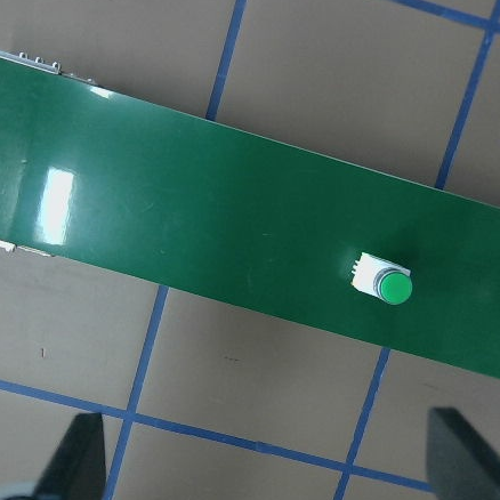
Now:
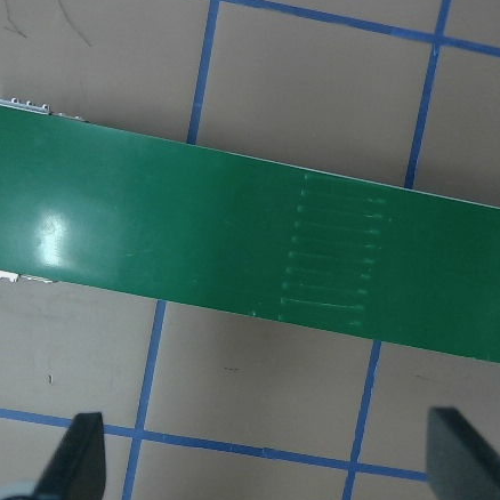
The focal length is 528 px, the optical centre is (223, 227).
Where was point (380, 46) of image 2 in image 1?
[428, 28]
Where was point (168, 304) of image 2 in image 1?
[169, 289]
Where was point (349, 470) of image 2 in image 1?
[344, 472]
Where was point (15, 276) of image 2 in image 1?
[11, 247]
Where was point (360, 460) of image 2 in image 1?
[356, 463]
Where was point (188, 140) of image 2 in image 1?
[207, 115]
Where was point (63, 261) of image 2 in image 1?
[62, 236]
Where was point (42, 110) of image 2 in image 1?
[52, 68]
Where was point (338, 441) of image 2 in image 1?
[335, 442]
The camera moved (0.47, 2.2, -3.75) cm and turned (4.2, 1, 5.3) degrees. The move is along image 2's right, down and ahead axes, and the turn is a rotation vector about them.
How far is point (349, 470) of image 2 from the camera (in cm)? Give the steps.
In image 1: (344, 472)
Lens distortion: small
Corrected for the turn = (344, 472) rotated by (-4.2, -1, -5.3) degrees = (363, 507)
Parallax in y = 507 - 470 = 37 px
Pixels from centre = 507 - 227 = 280 px
Depth = (focal length * move down - pixels from centre * move ahead) / parallax = (528 * 2.2 - 280 * (-3.75)) / 37 = (1161.6 - (-1050)) / 37 = 2211.6 / 37 = 59.8 cm
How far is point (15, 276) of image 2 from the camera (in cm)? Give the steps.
In image 1: (11, 247)
Lens distortion: small
Corrected for the turn = (11, 247) rotated by (-4.2, -1, -5.3) degrees = (3, 306)
Parallax in y = 306 - 276 = 30 px
Pixels from centre = 306 - 227 = 79 px
Depth = (focal length * move down - pixels from centre * move ahead) / parallax = (528 * 2.2 - 79 * (-3.75)) / 30 = (1161.6 - (-296.25)) / 30 = 1457.85 / 30 = 48.6 cm
